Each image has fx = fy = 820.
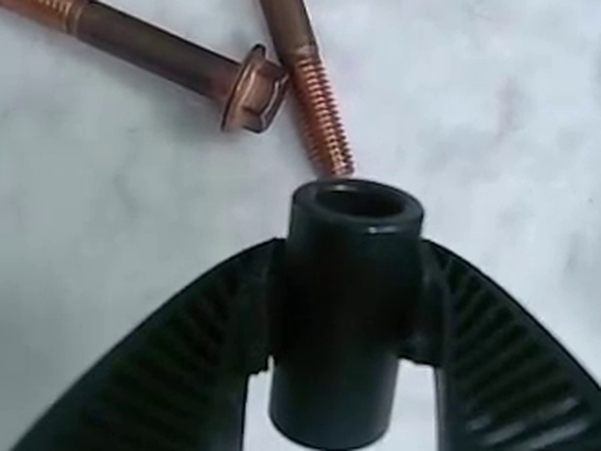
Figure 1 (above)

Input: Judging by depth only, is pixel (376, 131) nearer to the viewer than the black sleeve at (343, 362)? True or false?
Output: false
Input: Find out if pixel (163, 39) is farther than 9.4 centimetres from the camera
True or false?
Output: true
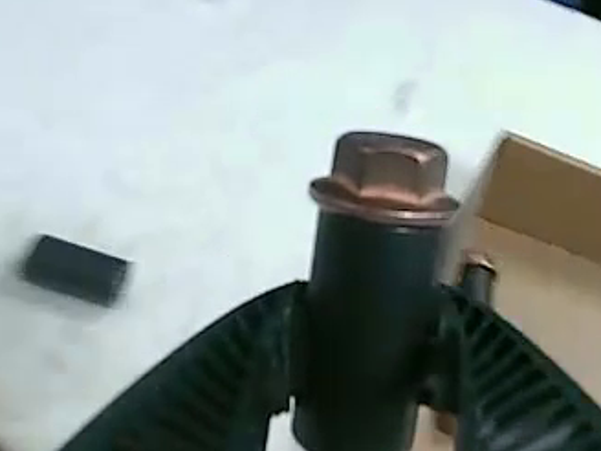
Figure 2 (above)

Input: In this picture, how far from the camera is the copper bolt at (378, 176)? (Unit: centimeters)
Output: 10.9
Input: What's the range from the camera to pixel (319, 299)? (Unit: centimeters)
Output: 11.5
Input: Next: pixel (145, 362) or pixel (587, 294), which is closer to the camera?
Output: pixel (145, 362)
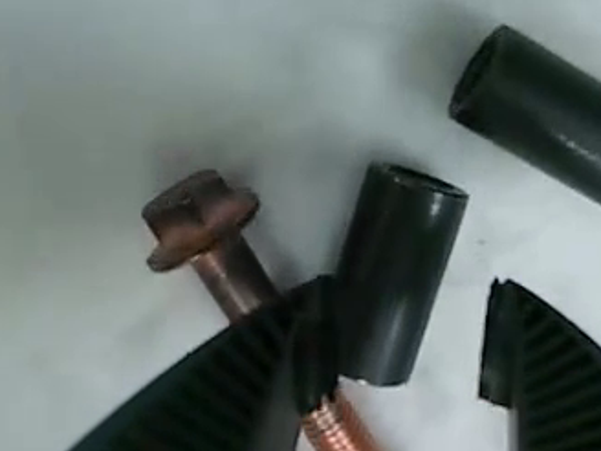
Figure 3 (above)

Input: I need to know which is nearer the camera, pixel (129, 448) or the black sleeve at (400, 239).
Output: pixel (129, 448)
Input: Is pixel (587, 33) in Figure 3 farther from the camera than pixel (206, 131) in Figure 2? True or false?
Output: false
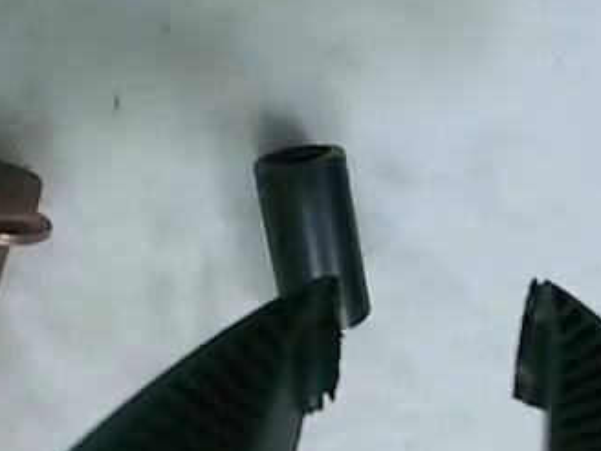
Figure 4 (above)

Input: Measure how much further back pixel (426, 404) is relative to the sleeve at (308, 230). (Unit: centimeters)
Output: 3.5
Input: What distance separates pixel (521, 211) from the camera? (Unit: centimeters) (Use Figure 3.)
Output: 14.1
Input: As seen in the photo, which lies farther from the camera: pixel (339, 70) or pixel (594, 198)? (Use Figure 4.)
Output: pixel (594, 198)
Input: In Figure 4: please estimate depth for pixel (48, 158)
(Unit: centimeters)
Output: 14.2
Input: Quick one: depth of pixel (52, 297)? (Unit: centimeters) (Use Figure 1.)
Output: 17.3
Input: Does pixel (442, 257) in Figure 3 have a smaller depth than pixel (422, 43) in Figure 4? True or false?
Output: true
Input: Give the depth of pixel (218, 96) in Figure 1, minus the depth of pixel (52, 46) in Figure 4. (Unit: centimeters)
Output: 3.9
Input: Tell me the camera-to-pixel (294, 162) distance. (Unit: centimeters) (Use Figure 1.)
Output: 18.5
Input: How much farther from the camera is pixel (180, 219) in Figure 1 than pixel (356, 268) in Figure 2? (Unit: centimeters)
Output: 7.0
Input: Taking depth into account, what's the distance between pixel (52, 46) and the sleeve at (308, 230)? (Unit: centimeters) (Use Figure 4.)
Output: 5.1
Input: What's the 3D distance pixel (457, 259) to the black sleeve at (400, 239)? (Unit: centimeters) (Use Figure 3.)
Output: 1.8
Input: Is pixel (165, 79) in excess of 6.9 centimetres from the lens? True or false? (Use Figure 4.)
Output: true
